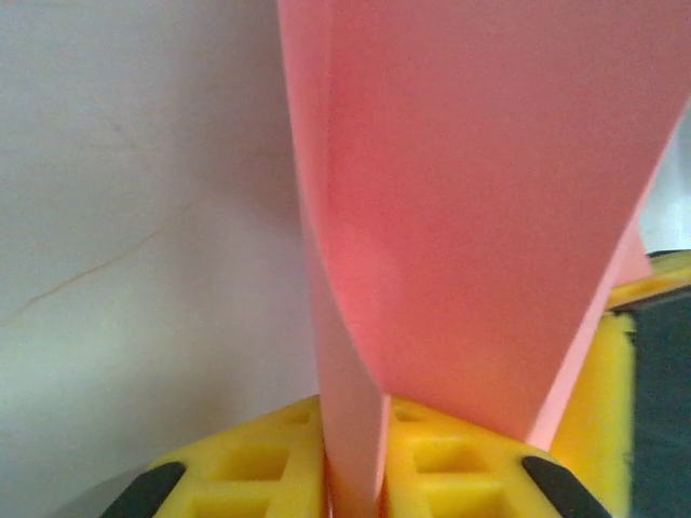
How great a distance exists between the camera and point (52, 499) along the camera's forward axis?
0.252ft

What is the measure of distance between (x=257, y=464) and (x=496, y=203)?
0.061 metres

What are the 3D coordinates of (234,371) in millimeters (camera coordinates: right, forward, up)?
(-25, 94, -25)

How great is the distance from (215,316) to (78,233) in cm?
3.0

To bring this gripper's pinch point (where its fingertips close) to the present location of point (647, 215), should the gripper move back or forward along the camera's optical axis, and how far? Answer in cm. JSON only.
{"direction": "forward", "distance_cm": 10.7}

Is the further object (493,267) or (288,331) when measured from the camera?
(288,331)

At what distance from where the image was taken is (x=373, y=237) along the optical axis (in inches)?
3.62

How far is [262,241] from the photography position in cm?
9.6

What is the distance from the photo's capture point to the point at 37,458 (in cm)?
7.5

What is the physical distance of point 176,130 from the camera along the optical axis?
0.084 metres

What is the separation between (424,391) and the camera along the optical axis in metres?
0.087

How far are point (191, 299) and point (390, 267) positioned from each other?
4.2 cm

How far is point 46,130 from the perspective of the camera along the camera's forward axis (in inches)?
2.86

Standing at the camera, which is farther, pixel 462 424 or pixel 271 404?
pixel 271 404

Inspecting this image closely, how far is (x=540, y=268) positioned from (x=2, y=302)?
0.305 ft

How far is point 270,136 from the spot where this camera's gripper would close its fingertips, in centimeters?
6.5

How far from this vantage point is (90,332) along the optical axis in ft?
0.257

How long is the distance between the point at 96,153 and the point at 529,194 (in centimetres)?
7.8

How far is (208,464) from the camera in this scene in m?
0.065

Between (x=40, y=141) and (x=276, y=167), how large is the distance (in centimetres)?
4.4

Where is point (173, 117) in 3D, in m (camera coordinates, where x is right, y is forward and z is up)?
(-0.034, 0.084, 0.028)

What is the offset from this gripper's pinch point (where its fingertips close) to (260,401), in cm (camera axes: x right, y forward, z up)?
(-2.1, 0.5, 0.2)

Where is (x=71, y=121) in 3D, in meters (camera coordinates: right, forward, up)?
(-0.049, 0.074, 0.024)

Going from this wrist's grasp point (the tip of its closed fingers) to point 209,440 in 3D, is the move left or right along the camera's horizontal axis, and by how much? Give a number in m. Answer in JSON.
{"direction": "left", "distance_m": 0.025}

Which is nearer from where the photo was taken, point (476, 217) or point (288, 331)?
point (476, 217)
